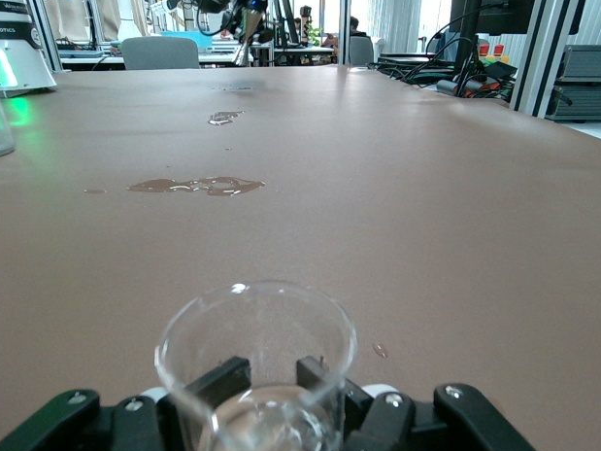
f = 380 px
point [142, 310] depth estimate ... 19.7 centimetres
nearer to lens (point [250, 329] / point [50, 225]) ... point [250, 329]
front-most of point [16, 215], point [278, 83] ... point [16, 215]
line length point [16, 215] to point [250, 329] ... 23.9 centimetres
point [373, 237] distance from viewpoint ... 26.7 centimetres
